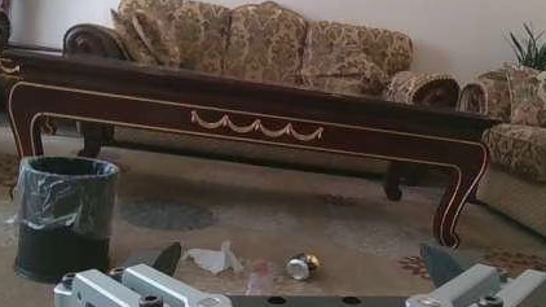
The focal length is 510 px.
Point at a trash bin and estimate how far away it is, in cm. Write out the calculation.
Position in the image: (66, 193)
Endpoints: (17, 216), (110, 224)
Size in pixels = sqrt((110 - 17)**2 + (224 - 216)**2) = 93 px
Real size ~ 21.0 cm
Distance from the camera = focal length * real size / size in pixels = 510 * 21.0 / 93 = 115.2 cm
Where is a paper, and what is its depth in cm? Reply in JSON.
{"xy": [210, 261], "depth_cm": 142.9}
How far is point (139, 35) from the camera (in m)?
2.96
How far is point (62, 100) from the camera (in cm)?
169.3
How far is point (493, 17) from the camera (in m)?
3.87
